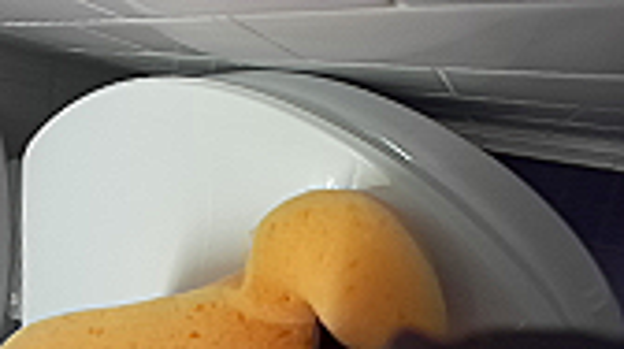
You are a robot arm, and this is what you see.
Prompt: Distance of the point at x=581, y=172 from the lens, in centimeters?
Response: 44.6 cm

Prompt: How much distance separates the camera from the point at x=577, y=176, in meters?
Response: 0.447 m

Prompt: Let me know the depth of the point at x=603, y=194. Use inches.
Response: 17.1 in

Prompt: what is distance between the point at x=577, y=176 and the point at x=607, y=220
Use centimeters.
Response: 6.8 cm

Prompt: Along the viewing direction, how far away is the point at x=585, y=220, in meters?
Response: 0.445 m

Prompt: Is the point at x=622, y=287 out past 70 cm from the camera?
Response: No

